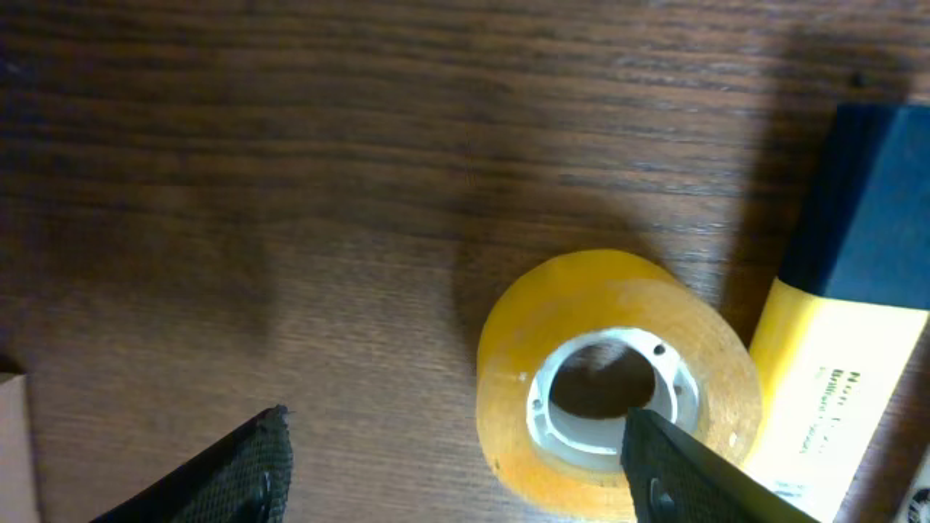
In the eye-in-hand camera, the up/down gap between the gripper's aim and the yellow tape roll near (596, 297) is 2.9 cm up.
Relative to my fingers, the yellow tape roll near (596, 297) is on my right.
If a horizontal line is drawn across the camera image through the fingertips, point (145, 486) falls below it.
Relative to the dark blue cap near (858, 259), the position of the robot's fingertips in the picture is lower.
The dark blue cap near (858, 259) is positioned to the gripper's right.
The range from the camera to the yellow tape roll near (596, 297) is 8.6 cm.
